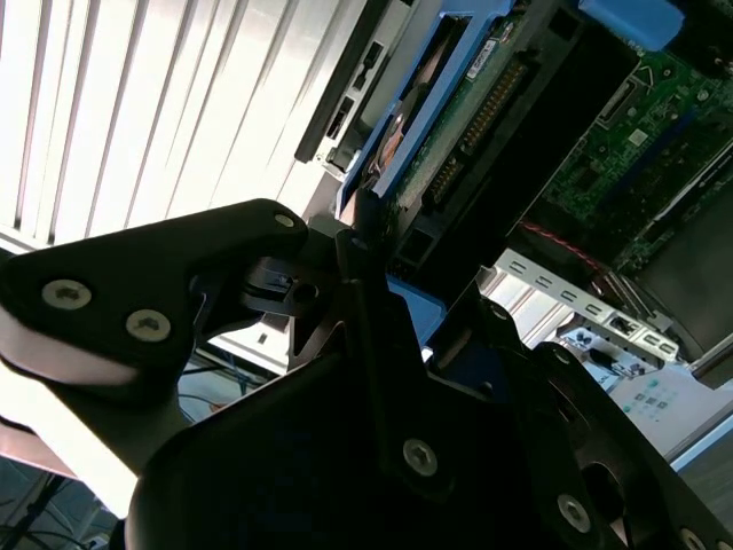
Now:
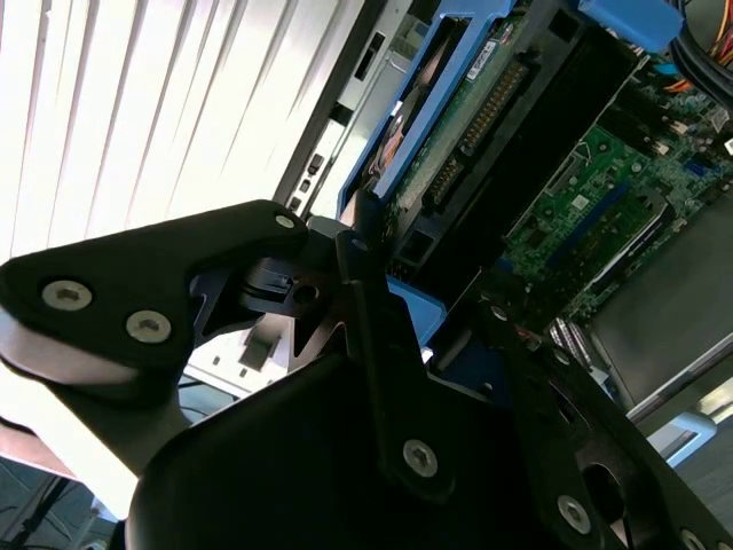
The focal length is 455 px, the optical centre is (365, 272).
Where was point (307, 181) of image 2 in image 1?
[362, 76]
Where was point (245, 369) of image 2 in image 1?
[266, 333]
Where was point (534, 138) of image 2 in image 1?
moved
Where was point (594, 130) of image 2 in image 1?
[659, 52]
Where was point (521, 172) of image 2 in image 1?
moved
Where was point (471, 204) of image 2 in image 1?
moved
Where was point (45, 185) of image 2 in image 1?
[54, 127]
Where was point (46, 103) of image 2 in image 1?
[56, 31]
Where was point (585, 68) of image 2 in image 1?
moved
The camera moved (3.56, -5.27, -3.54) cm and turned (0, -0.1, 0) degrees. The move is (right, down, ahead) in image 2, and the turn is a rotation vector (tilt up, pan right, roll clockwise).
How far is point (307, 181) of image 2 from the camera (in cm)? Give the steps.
Same point in image 1: (362, 76)
Lens distortion: small
With the camera's turn undone = (362, 76) rotated by (0, 0.1, 0) degrees = (363, 76)
Parallax in y = 76 - 181 = -105 px
Pixels from centre = 76 - 272 = -196 px
Depth = (focal length * move down - pixels from centre * move ahead) / parallax = (455 * (-5.27) - (-196) * (-3.54)) / (-105) = (-2397.85 - 693.84) / (-105) = -3091.69 / (-105) = 29.4 cm
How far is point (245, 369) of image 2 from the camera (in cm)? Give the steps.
Same point in image 1: (266, 333)
Lens distortion: small
With the camera's turn undone = (266, 333) rotated by (0, 0.1, 0) degrees = (267, 333)
Parallax in y = 333 - 369 = -36 px
Pixels from centre = 333 - 272 = 61 px
Depth = (focal length * move down - pixels from centre * move ahead) / parallax = (455 * (-5.27) - 61 * (-3.54)) / (-36) = (-2397.85 - (-215.94)) / (-36) = -2181.91 / (-36) = 60.6 cm
